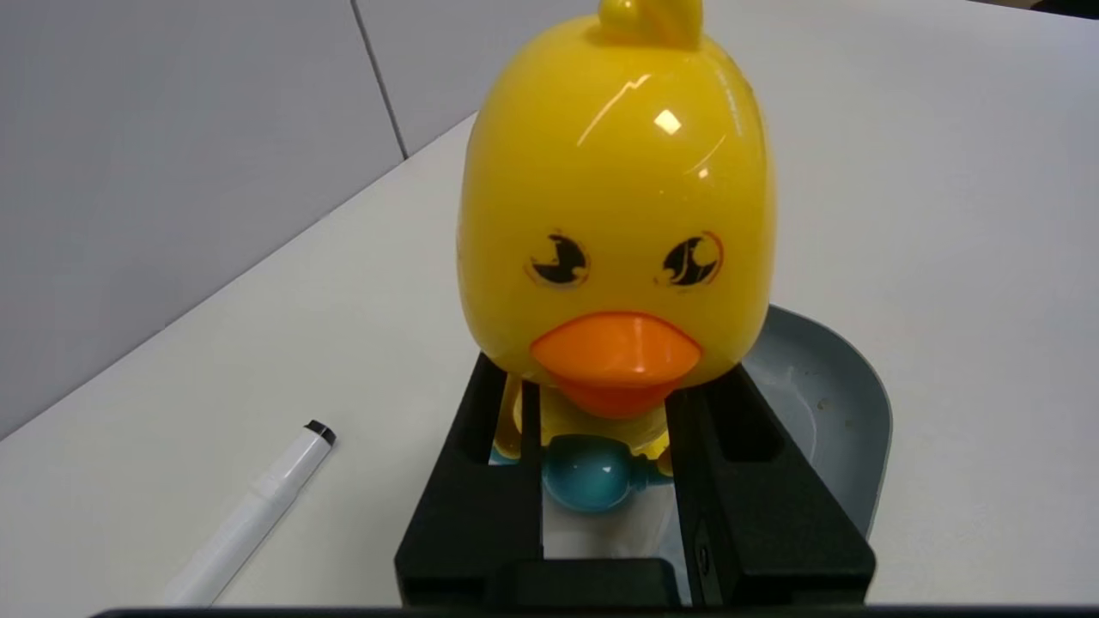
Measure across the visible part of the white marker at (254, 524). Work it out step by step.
Real size ≈ 1.7 cm
Endpoints: (235, 508), (268, 535)
Apparent size = √((268 - 235)² + (535 - 508)²) = 43 px
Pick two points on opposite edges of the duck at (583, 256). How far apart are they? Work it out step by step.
Real size ≈ 4.9 cm
Endpoints: (457, 256), (773, 256)
Apparent size = 773 - 457 = 316 px
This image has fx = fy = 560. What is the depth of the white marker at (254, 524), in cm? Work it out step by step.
Distance from the camera = focal length · real size / apparent size = 560 · 1.7 / 43 = 22.1 cm
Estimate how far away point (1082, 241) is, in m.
0.279
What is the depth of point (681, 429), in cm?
9.8
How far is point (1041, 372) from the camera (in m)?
0.235
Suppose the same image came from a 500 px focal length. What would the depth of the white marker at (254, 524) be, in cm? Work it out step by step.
Distance from the camera = focal length · real size / apparent size = 500 · 1.7 / 43 = 19.8 cm
